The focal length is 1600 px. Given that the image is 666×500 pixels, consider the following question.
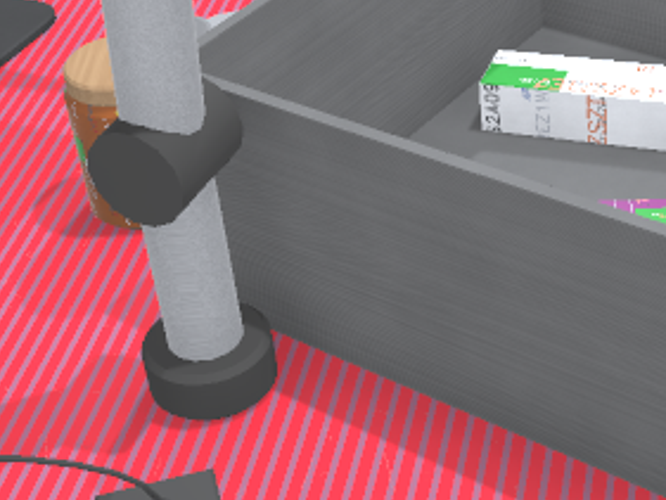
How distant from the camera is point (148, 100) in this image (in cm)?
80.6

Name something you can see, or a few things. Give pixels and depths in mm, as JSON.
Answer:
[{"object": "box", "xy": [629, 105], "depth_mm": 1071}]

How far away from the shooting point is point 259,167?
0.900 m

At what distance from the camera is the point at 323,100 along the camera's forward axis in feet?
3.401

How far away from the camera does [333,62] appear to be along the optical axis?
1032mm

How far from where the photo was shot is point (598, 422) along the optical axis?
835mm

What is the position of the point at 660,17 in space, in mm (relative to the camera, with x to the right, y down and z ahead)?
(238, -169, 1164)

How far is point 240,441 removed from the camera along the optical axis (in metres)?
0.904

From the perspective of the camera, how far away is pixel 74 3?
4.460 ft

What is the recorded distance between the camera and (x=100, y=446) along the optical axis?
2.999 feet
